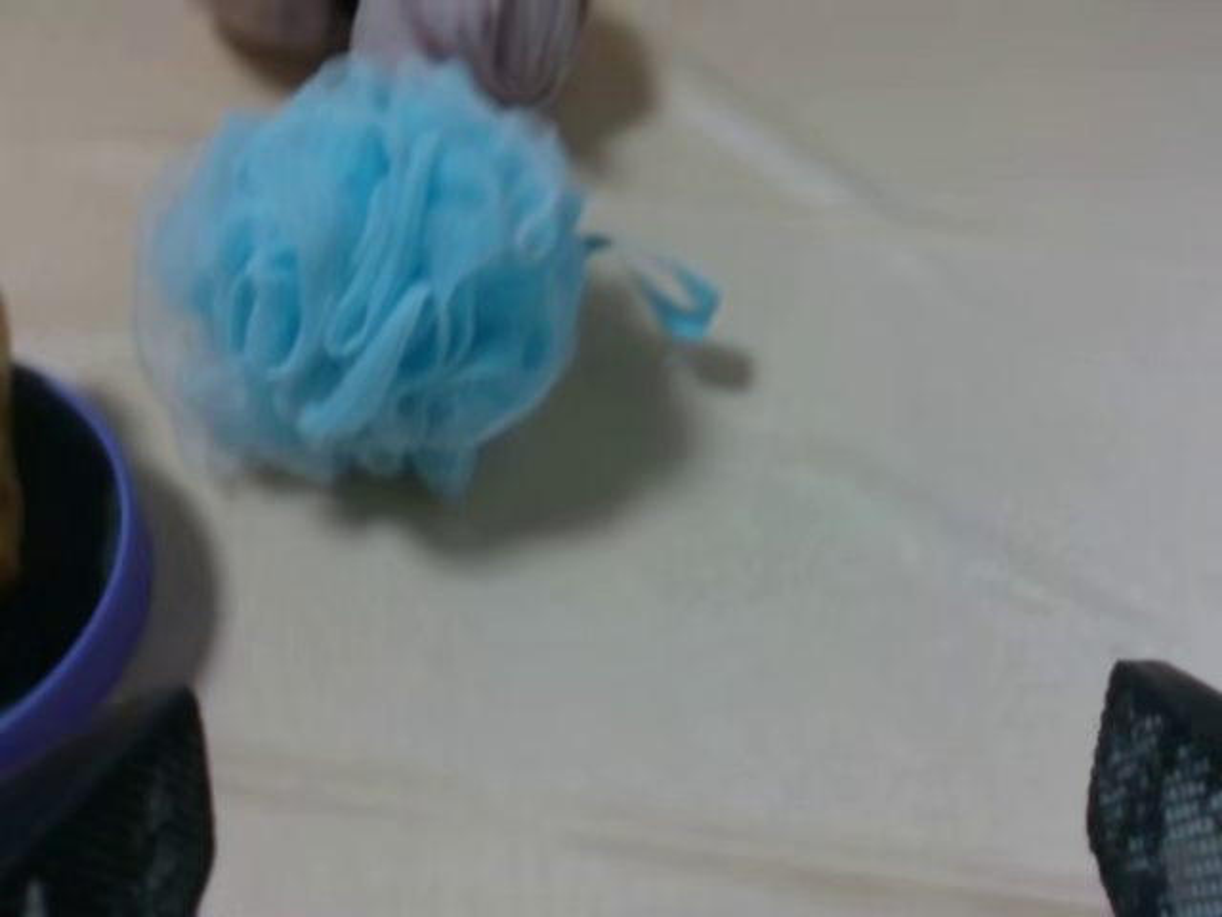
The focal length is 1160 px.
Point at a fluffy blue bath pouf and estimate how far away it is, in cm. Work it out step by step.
Position in the image: (363, 262)
Opposite edges: (141, 244), (581, 295)
Span in pixels = √((581 − 141)² + (295 − 244)²) = 443 px
Real span ≈ 13.7 cm
Depth = focal length × real span / span in pixels = 1160 × 13.7 / 443 = 35.9 cm
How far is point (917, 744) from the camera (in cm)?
37.9
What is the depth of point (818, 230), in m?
0.49
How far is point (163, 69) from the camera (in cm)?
50.1
